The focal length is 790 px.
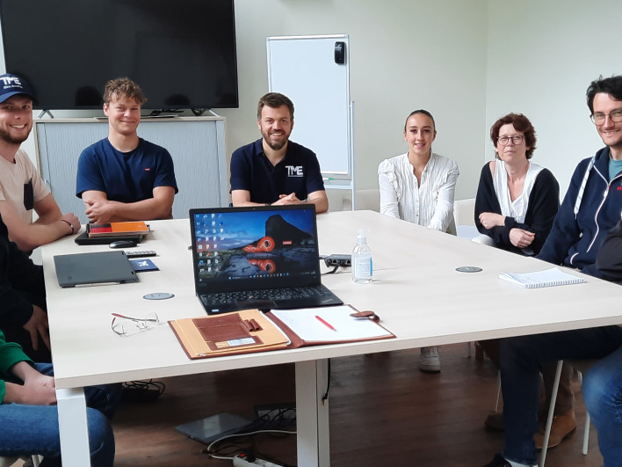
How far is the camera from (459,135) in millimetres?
6488

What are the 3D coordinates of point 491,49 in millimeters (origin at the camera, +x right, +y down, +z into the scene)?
(1472, -1487, 6420)

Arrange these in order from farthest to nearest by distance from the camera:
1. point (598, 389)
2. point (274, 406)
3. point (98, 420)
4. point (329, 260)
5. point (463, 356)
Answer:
1. point (463, 356)
2. point (274, 406)
3. point (329, 260)
4. point (598, 389)
5. point (98, 420)

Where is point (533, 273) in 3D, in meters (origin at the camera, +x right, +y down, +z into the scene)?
(0.70, 0.12, 2.43)

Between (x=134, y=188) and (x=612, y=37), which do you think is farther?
(x=612, y=37)

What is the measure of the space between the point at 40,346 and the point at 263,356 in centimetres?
126

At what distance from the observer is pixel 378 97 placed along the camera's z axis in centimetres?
623

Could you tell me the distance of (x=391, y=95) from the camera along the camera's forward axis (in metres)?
6.27

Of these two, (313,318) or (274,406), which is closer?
(313,318)

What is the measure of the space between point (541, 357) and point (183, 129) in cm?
363

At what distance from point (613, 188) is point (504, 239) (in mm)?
891

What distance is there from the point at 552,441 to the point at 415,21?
4.23m

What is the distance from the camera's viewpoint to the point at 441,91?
6386 mm

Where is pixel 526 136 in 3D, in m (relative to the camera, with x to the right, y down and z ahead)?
(1.00, -0.44, 3.61)

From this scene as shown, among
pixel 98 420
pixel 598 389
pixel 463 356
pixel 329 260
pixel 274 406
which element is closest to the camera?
pixel 98 420

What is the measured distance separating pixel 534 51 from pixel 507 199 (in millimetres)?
2527

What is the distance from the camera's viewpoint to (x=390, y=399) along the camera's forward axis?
10.8 feet

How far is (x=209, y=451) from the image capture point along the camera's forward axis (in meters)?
2.80

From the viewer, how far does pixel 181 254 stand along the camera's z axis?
2838 mm

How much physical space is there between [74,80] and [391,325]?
4017 mm

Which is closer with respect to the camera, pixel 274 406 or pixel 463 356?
pixel 274 406

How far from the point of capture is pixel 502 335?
1.89 metres

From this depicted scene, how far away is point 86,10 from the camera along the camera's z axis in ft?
17.5
